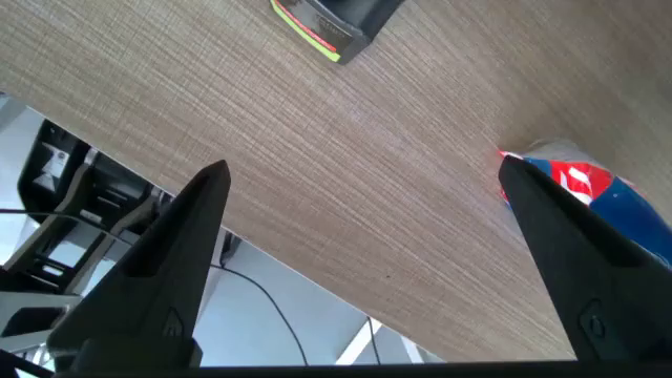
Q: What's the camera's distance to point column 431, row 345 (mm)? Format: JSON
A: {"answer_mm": 309}
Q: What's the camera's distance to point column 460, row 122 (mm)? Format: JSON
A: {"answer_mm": 263}
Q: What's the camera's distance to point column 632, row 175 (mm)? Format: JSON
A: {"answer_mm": 293}
